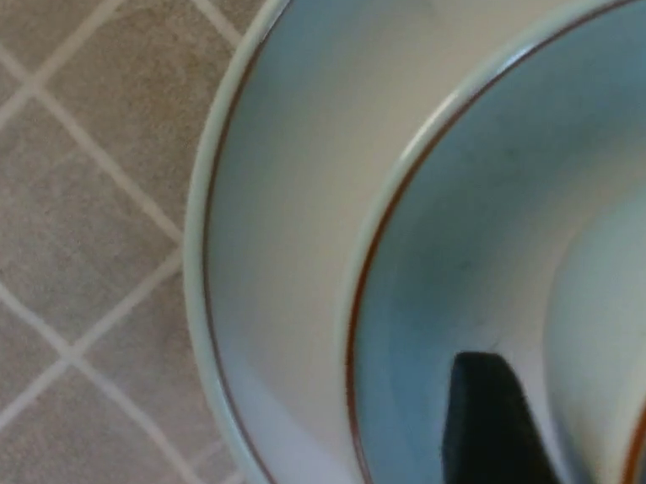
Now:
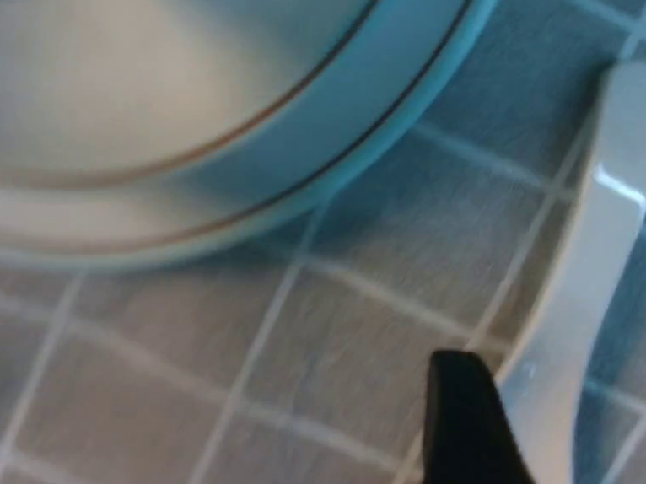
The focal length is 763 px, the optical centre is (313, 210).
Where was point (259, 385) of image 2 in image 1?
out of view
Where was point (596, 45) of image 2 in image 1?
out of view
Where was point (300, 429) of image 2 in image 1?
out of view
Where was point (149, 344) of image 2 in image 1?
out of view
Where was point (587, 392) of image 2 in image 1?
out of view
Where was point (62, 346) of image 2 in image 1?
out of view
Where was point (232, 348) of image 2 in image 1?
out of view
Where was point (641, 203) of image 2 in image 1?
out of view
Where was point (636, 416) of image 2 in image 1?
out of view
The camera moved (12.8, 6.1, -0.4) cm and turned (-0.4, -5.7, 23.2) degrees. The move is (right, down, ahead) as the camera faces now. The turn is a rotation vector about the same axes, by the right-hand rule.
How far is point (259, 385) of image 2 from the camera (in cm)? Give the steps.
Same point in image 1: out of view, so can't triangulate
Depth by eye ≈ 19.3 cm
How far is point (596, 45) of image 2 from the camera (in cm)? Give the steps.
Same point in image 1: out of view, so can't triangulate
Depth by eye ≈ 17.5 cm
